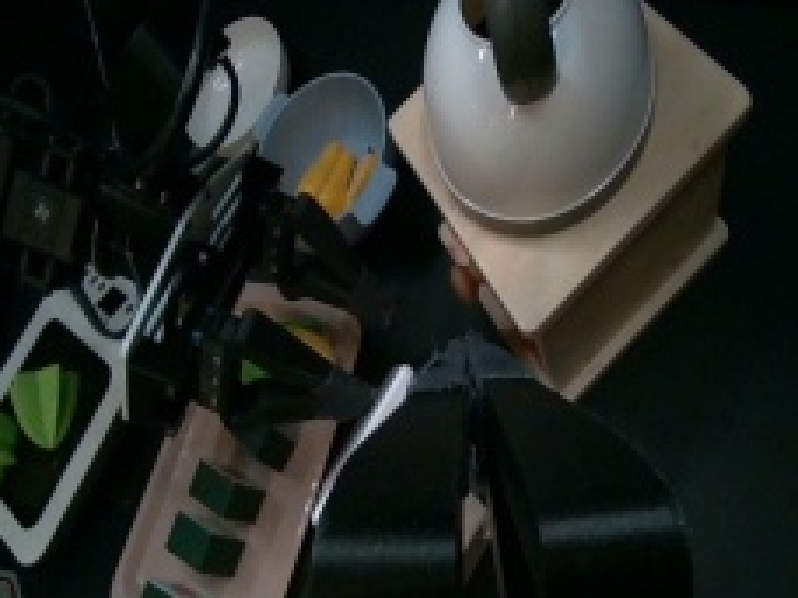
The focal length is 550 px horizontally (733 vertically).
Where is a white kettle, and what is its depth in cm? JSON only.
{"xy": [540, 82], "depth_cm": 23.0}
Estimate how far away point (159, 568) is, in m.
0.414
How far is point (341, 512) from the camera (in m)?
0.077
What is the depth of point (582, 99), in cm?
24.5
